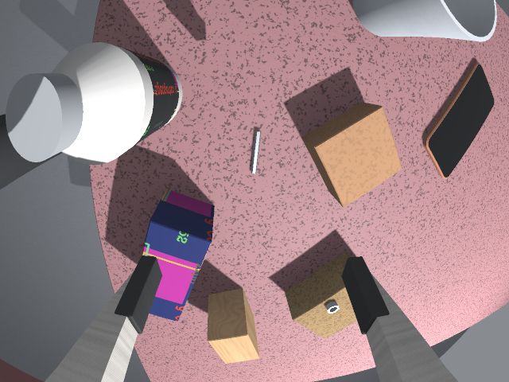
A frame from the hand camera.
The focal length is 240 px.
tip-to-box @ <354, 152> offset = right: 8.0 cm, then up: 2.1 cm, then forward: 9.9 cm
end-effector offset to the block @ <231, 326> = left: 2.2 cm, then down: 15.0 cm, then forward: 6.1 cm
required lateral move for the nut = right
